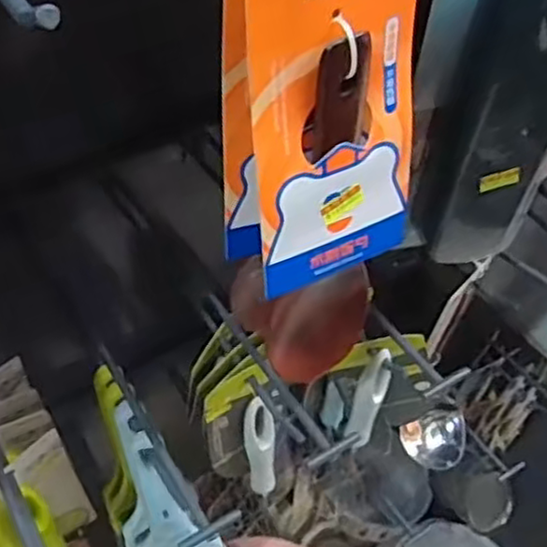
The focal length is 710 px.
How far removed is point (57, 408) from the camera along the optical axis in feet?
1.944

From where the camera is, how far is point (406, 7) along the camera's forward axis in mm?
281

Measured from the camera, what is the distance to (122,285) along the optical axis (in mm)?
614

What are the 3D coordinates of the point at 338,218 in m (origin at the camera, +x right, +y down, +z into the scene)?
(0.028, -0.025, 0.323)

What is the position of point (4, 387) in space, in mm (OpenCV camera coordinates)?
(-199, 83, 507)

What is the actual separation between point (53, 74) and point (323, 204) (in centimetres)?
33.1

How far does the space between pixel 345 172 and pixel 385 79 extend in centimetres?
4.2

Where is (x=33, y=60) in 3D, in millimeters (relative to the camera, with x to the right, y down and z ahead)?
(-189, -167, 536)

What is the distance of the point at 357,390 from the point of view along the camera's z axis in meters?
0.543

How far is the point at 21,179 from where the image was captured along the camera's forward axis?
55.4 centimetres

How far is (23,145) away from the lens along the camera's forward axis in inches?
21.68

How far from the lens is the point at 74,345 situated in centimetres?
58.6

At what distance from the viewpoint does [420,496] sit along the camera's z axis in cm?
130.8

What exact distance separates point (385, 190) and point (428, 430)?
46.0 cm

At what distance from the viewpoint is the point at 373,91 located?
297mm

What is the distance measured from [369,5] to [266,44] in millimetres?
45
